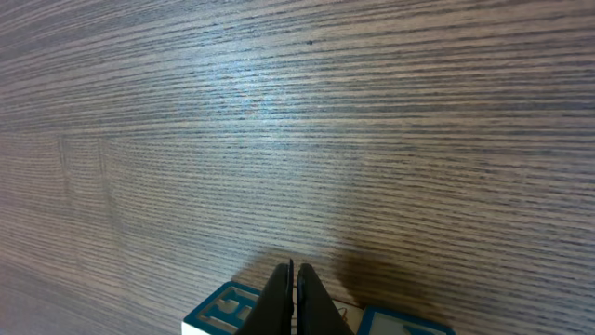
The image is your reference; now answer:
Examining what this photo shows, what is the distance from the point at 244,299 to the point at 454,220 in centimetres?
8.4

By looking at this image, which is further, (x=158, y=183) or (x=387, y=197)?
(x=158, y=183)

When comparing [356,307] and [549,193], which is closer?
[549,193]

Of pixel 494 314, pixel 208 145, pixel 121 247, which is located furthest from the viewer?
pixel 121 247

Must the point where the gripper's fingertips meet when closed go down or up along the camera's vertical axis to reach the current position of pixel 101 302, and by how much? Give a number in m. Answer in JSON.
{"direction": "down", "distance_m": 0.048}

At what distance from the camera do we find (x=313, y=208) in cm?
11.2

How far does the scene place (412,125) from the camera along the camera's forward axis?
9.3 cm

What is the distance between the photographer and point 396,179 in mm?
97

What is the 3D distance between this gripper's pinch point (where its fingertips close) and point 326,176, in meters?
0.04

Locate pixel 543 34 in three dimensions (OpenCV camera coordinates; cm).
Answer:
(6.3, -3.4, 7.6)

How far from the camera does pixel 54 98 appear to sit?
16.7 centimetres

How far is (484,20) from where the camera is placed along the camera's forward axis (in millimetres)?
80

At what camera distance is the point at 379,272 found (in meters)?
0.10

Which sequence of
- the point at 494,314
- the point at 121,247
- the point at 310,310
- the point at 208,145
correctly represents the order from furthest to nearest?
the point at 121,247 > the point at 208,145 > the point at 494,314 > the point at 310,310

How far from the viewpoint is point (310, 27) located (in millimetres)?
100

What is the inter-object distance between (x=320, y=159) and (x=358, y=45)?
39 millimetres

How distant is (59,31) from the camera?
0.508 feet

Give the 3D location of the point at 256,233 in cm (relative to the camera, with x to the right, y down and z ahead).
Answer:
(-1.6, 2.7, 12.4)

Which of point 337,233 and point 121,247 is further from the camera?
point 121,247

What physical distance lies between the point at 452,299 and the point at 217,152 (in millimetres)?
101

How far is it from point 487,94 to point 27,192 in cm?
25.8

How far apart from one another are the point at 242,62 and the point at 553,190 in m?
0.11

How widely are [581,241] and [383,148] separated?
5.7 centimetres

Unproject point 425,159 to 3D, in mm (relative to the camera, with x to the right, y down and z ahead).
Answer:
(40, -2, 93)

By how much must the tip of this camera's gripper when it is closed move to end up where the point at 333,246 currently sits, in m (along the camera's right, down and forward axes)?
(0.014, -0.006, 0.016)

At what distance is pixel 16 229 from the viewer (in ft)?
0.69

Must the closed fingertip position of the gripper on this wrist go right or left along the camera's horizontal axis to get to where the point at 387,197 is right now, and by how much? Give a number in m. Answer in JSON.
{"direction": "right", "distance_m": 0.031}
